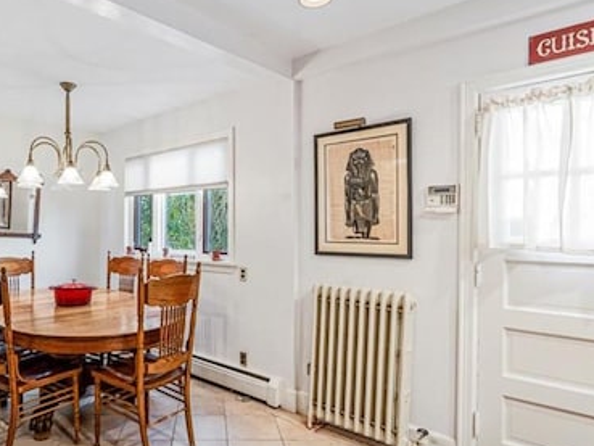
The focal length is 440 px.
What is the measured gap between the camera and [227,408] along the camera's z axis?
2986mm

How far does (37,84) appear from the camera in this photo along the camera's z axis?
3.00m

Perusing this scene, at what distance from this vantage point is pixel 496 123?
2.41m

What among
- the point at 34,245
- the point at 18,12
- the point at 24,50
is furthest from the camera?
the point at 34,245

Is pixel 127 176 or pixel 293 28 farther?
pixel 127 176

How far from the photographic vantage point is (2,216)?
145 inches

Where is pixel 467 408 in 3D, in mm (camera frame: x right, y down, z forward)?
(853, 968, 2444)

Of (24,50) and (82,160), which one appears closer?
(24,50)

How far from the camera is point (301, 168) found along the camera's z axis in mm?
3095

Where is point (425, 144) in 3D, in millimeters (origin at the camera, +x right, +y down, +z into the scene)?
(668, -424, 2606)

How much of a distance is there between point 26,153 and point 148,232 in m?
1.42

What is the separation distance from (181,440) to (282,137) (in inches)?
82.0

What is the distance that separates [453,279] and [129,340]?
1.73m

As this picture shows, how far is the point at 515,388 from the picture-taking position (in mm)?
2363

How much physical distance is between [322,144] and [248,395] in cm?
188

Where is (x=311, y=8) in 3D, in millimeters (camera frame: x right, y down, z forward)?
(48, -1117, 2411)

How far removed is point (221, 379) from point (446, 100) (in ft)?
8.08

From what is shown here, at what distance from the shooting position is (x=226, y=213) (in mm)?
3543

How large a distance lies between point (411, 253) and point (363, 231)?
1.04 feet

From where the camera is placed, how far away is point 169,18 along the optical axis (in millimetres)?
2097

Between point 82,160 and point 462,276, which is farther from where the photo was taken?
point 82,160

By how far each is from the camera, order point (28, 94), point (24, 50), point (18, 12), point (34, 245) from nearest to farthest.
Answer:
point (18, 12), point (24, 50), point (28, 94), point (34, 245)

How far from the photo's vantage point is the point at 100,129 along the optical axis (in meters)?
4.43
